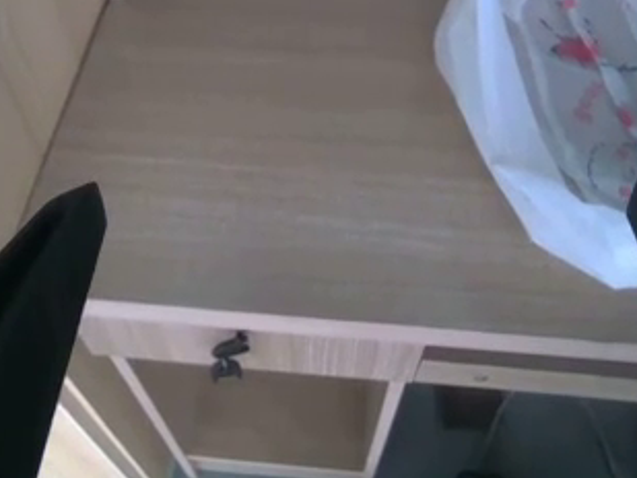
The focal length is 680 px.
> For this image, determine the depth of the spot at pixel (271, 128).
21.7 inches
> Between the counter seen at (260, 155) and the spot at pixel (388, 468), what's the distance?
27.5 inches
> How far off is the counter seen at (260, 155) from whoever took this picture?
21.1 inches
